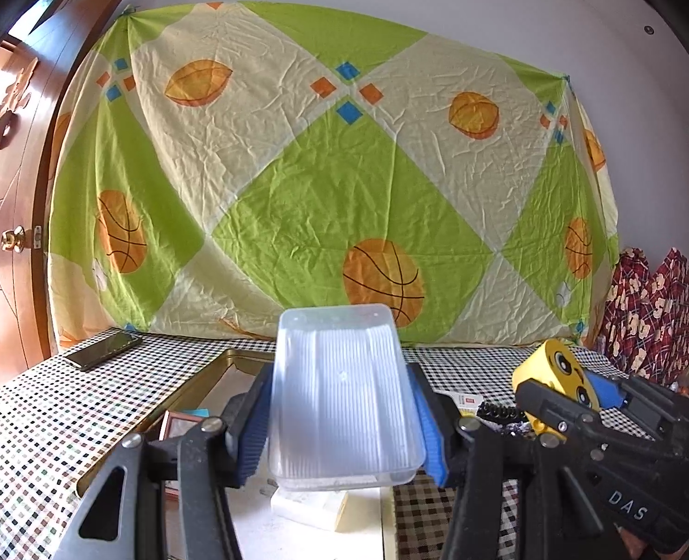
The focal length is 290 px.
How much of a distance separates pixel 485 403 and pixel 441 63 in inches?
25.11

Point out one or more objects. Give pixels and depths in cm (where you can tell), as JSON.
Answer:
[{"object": "dark phone", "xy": [102, 348], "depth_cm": 34.1}, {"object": "wooden door", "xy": [10, 212]}, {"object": "clear ribbed plastic box", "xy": [343, 397]}, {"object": "green-and-cream basketball-print sheet", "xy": [329, 175], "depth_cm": 45.3}, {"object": "gold metal tray", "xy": [195, 389], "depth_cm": 25.6}]

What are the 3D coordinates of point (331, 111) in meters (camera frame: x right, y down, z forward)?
(-0.022, -0.299, 0.439)

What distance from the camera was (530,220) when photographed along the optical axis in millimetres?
518

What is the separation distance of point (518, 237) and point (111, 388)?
29.94 inches

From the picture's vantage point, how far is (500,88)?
18.86 inches

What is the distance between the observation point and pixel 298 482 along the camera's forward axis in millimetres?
73

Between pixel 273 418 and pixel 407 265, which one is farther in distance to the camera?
pixel 407 265

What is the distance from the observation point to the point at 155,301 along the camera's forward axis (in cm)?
43.5

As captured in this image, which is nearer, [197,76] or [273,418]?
[273,418]

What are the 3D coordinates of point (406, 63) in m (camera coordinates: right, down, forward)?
(0.127, -0.444, 0.445)

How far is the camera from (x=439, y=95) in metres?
0.46

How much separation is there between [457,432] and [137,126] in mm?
659

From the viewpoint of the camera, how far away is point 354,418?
90mm

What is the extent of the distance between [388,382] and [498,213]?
1.742 ft

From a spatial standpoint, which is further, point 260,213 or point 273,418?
point 260,213

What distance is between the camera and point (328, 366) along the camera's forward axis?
106mm

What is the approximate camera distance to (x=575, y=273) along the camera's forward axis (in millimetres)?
545
